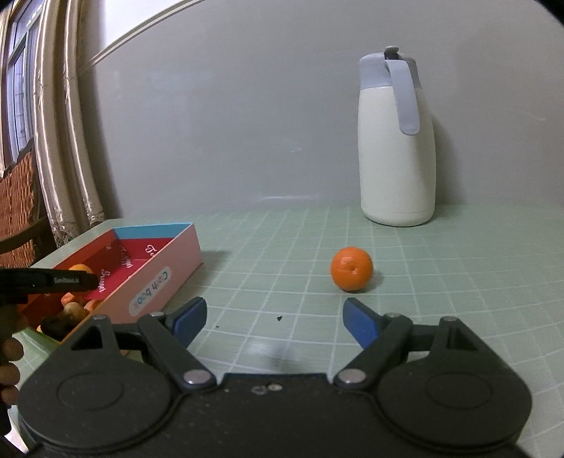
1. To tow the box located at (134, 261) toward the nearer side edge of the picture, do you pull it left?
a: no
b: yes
b
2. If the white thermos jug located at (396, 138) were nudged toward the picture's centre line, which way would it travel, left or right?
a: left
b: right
a
